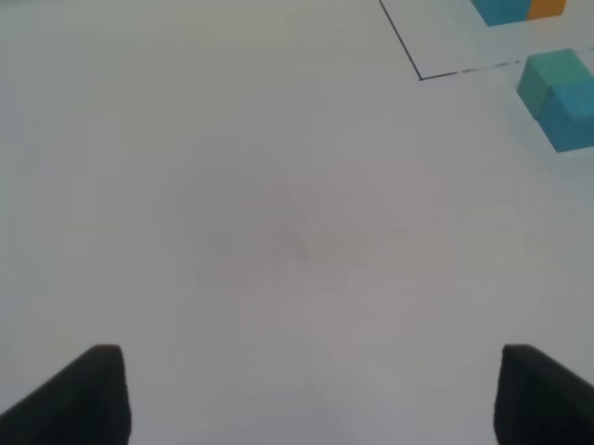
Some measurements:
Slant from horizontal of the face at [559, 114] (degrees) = 89
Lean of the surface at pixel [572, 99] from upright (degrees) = 82
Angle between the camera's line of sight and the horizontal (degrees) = 53
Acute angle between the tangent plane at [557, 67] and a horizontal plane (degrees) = 8
